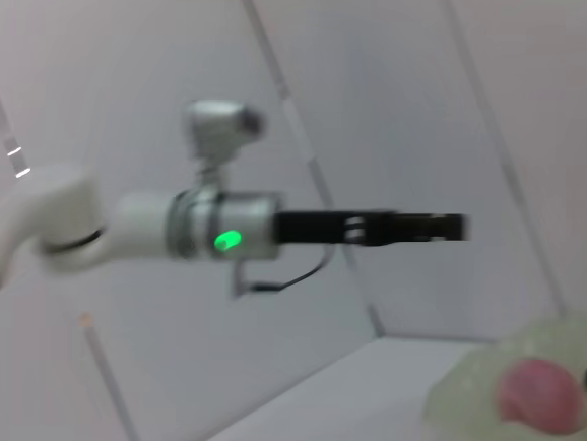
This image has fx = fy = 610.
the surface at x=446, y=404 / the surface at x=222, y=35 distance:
64.0cm
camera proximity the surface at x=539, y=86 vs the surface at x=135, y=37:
the surface at x=539, y=86
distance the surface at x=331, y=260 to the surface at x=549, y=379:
50.7cm
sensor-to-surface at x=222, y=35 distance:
94.2cm
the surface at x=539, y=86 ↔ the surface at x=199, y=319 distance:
57.1cm
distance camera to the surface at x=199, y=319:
90.6cm
